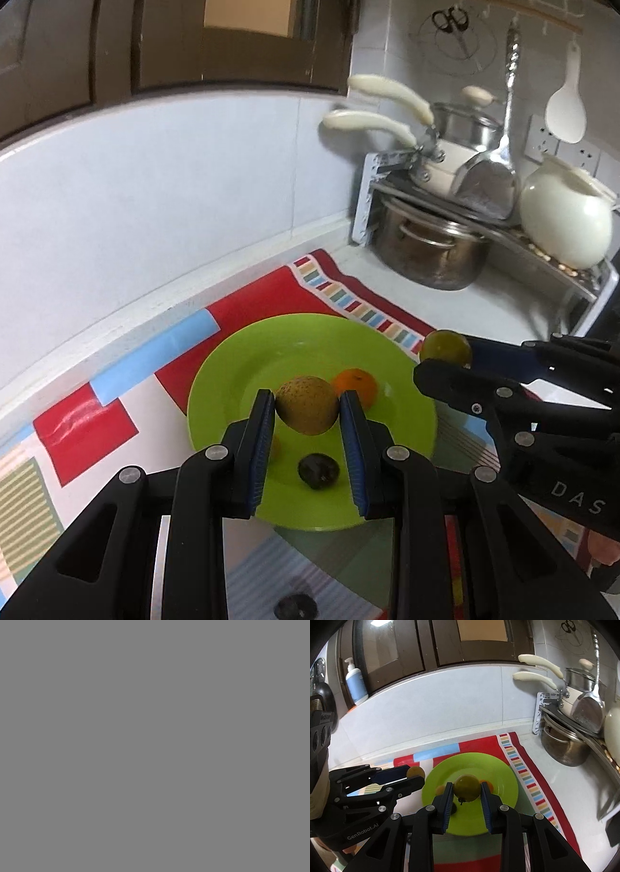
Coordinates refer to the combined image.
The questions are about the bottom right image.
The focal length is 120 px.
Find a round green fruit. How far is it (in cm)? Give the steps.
Position in the image: (467, 790)
Edge pixels: (463, 774), (470, 801)
Apparent size = √((470 − 463)² + (801 − 774)²) = 28 px
Real size ≈ 2.7 cm
Depth = focal length × real size / apparent size = 120 × 2.7 / 28 = 11.6 cm
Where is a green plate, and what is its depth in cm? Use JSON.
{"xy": [500, 767], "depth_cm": 29.0}
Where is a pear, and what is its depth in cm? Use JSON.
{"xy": [415, 771], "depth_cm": 14.7}
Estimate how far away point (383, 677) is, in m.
0.265
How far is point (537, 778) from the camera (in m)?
0.264
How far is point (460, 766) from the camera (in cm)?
32.0
